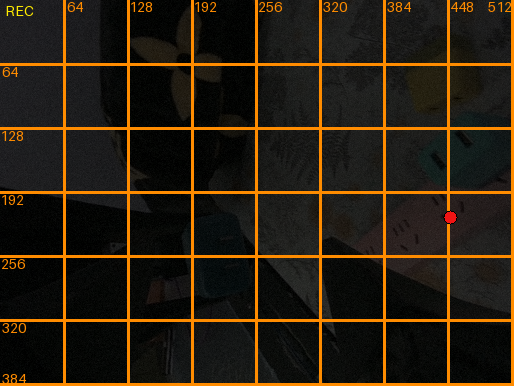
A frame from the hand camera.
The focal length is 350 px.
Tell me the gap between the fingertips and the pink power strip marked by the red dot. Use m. 0.171 m
